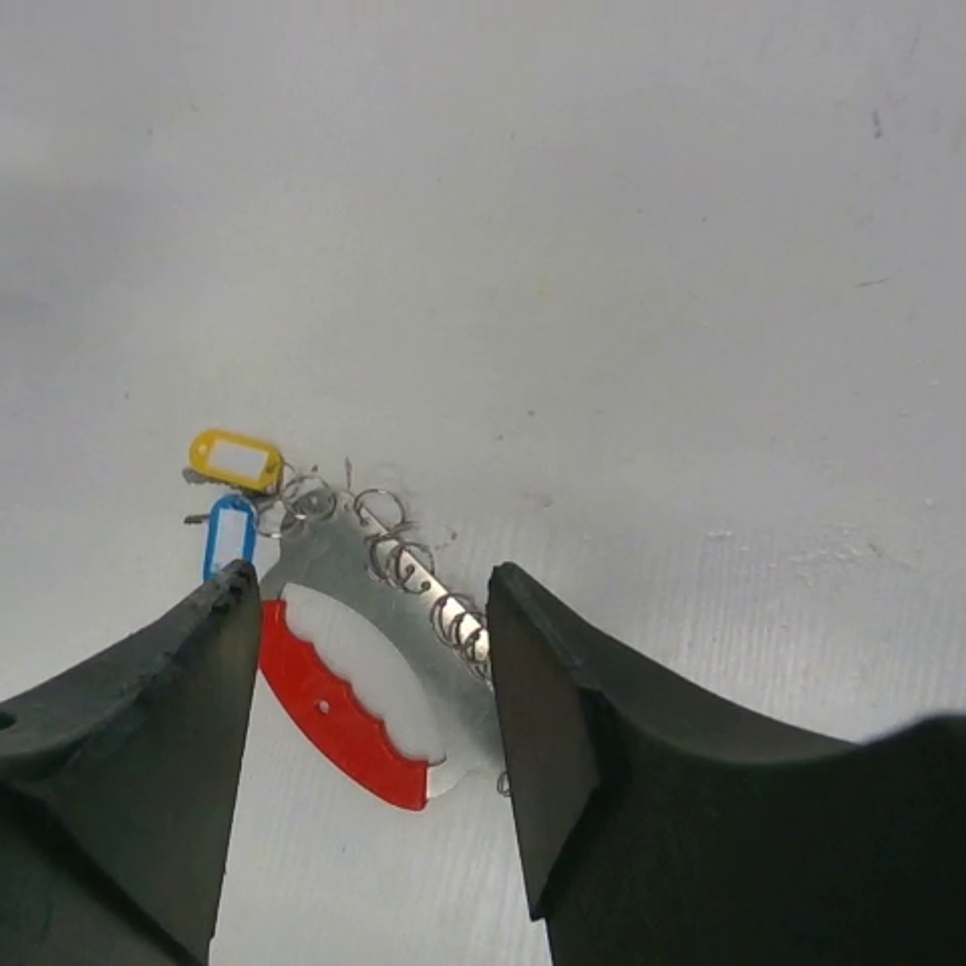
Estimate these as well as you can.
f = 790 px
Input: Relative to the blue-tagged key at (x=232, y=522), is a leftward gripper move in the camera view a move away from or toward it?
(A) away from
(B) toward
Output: B
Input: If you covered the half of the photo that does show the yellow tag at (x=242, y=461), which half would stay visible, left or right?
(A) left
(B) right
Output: B
